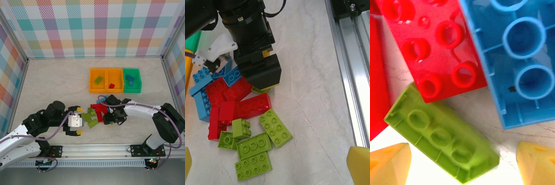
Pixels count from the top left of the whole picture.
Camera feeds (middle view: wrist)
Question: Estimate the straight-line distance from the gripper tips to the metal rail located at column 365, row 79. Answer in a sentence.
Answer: That's about 253 mm.

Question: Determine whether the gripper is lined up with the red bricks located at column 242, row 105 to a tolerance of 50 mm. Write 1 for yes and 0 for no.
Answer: 0

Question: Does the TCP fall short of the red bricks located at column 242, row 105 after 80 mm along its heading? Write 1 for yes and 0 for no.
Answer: 1

